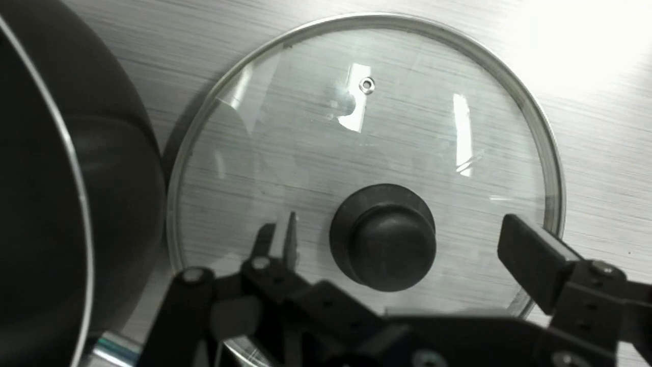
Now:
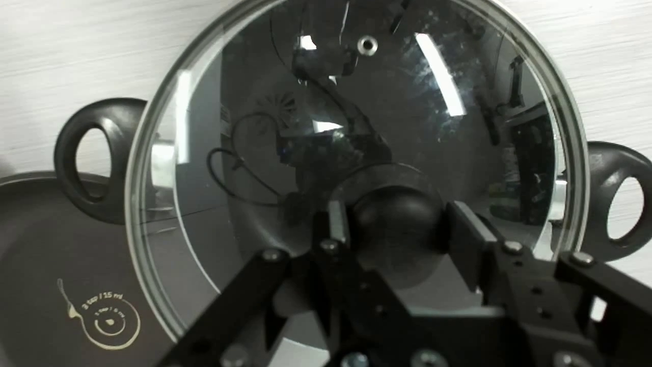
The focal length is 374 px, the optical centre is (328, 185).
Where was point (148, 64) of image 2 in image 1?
out of view
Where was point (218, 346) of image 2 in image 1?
on the gripper
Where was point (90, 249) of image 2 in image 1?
out of view
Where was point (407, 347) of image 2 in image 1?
on the gripper
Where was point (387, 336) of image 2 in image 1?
on the gripper
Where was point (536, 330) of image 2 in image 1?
on the gripper
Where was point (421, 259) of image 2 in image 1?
moved
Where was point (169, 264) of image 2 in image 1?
out of view
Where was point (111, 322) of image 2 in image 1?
out of view
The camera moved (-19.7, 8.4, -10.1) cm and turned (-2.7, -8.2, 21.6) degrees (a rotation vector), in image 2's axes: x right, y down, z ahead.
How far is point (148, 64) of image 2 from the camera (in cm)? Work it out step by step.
Same point in image 1: out of view, so can't triangulate
Depth by eye: about 32.5 cm
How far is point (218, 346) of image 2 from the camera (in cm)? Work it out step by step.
Same point in image 1: it moves with the camera, so can't triangulate
Depth by eye: about 8.4 cm
